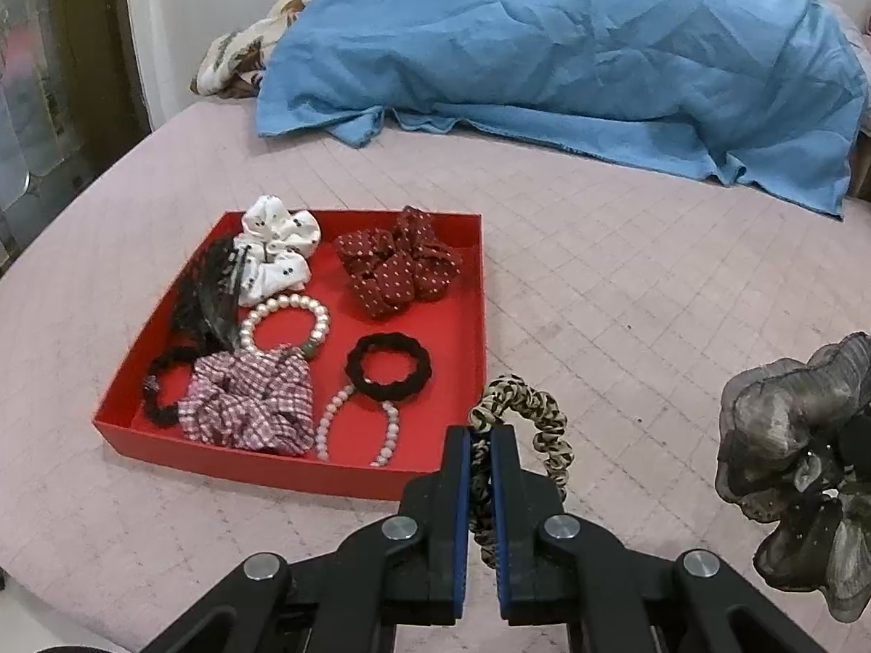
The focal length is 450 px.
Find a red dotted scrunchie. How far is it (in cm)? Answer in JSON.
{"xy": [396, 265], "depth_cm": 31.0}
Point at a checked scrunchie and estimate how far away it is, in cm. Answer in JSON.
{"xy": [244, 406], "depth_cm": 21.6}
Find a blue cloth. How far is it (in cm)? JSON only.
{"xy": [572, 47], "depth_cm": 52.0}
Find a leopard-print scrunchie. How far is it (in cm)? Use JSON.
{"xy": [536, 418], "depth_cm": 13.6}
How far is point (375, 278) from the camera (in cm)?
30.5
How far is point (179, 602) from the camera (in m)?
0.161
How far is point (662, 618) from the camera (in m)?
0.062
